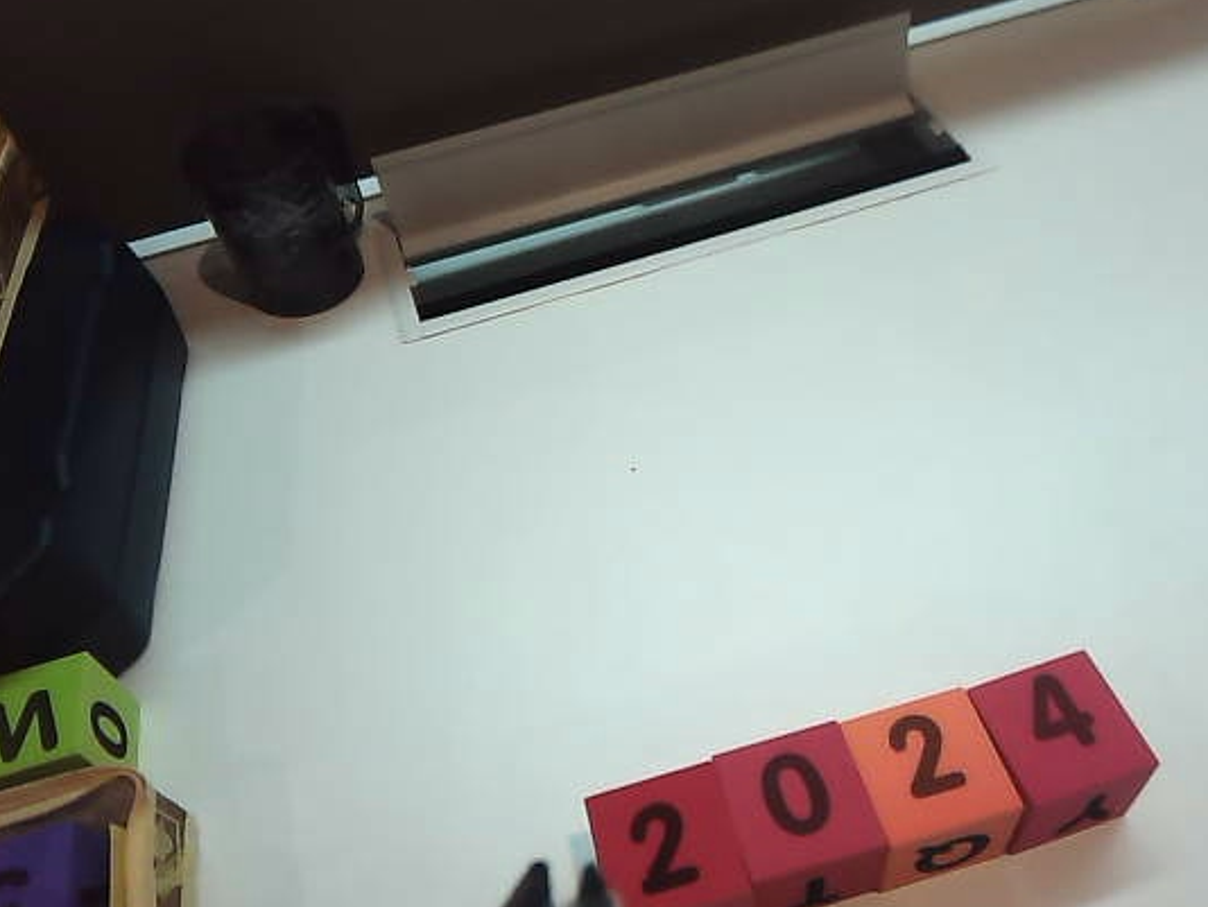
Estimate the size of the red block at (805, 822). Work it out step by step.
Physical size: about 6.5 cm
Opposite edges: (780, 738), (829, 903)
Size in pixels = sqrt((829 - 780)^2 + (903 - 738)^2) = 172 px
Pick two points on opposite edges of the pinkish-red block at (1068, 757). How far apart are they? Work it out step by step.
Physical size: about 6.2 cm
Opposite edges: (1039, 666), (1090, 824)
Size in pixels = sqrt((1090 - 1039)^2 + (824 - 666)^2) = 166 px
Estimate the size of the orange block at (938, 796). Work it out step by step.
Physical size: about 6.2 cm
Opposite edges: (911, 701), (958, 864)
Size in pixels = sqrt((958 - 911)^2 + (864 - 701)^2) = 170 px
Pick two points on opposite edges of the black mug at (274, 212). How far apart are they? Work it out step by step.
Physical size: about 9.3 cm
Opposite edges: (217, 232), (357, 185)
Size in pixels = sqrt((357 - 217)^2 + (232 - 185)^2) = 148 px
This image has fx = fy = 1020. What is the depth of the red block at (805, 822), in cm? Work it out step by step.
Depth = focal length * physical size / size in pixels = 1020 * 6.5 / 172 = 38.5 cm
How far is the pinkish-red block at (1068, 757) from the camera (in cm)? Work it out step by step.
Depth = focal length * physical size / size in pixels = 1020 * 6.2 / 166 = 38.1 cm
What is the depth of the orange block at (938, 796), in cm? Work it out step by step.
Depth = focal length * physical size / size in pixels = 1020 * 6.2 / 170 = 37.2 cm
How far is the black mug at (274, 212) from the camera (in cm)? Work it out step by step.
Depth = focal length * physical size / size in pixels = 1020 * 9.3 / 148 = 64.1 cm
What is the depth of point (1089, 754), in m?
0.376
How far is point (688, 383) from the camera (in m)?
0.585
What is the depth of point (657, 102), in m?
0.684
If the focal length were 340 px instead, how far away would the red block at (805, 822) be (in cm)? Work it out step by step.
Depth = focal length * physical size / size in pixels = 340 * 6.5 / 172 = 12.8 cm
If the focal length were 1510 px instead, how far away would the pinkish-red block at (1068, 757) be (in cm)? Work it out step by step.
Depth = focal length * physical size / size in pixels = 1510 * 6.2 / 166 = 56.4 cm
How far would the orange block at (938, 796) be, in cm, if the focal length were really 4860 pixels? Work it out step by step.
Depth = focal length * physical size / size in pixels = 4860 * 6.2 / 170 = 177.2 cm
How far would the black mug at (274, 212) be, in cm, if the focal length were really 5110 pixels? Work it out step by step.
Depth = focal length * physical size / size in pixels = 5110 * 9.3 / 148 = 321.1 cm
